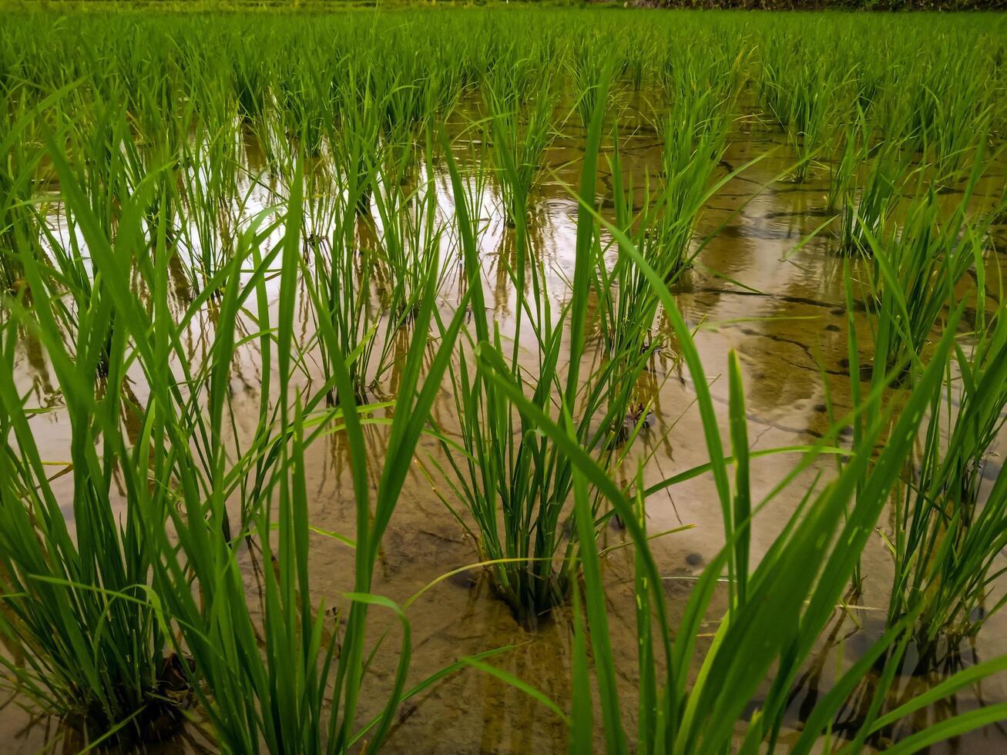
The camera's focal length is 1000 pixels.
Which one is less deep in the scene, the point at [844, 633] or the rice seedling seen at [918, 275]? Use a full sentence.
Of the point at [844, 633] and the rice seedling seen at [918, 275], the shallower in depth is the point at [844, 633].
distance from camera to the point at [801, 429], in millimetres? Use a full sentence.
In this image, the depth of the point at [801, 429] is roughly 1539 millimetres.
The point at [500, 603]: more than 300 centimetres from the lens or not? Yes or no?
No
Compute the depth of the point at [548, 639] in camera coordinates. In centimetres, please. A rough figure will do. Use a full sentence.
The z-distance from the camera to the point at [548, 639] is 117 centimetres.
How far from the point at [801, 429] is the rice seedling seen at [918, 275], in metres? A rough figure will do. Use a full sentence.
The vector from the rice seedling seen at [918, 275] to the point at [801, 429] has a length of 0.31 metres.
